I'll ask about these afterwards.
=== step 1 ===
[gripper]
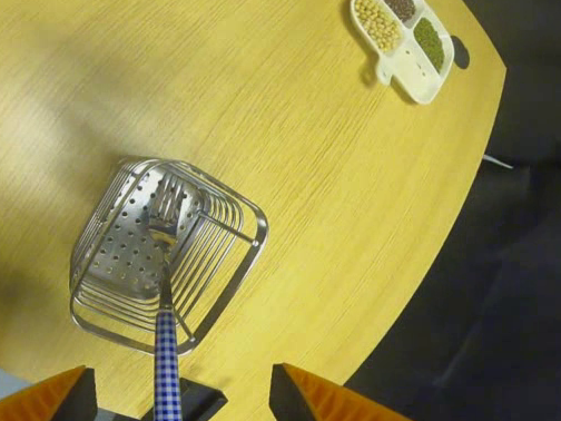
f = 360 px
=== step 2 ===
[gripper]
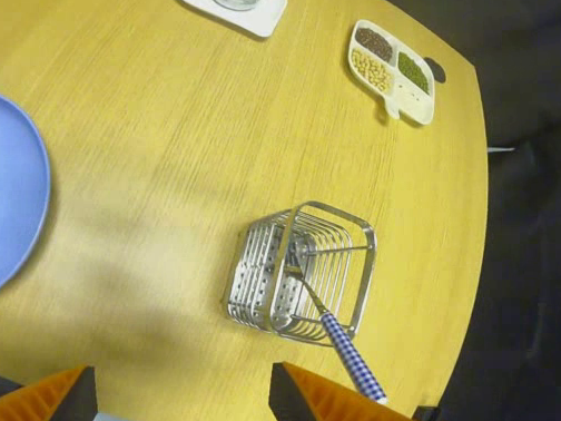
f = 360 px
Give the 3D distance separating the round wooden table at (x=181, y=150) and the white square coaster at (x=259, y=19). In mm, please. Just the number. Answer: 235
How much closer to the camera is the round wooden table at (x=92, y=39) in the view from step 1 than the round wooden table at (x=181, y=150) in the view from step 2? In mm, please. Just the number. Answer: 108
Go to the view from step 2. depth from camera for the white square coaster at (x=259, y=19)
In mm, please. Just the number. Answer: 398
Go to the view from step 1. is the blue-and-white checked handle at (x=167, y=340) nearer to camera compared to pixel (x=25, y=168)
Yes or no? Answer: Yes
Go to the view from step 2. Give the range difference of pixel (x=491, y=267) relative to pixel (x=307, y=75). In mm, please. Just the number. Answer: 158
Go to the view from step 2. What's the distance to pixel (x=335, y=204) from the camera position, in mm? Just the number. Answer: 381
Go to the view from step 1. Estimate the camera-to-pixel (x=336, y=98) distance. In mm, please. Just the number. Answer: 325
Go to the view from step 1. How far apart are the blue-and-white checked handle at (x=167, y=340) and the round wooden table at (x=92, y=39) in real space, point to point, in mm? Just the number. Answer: 237
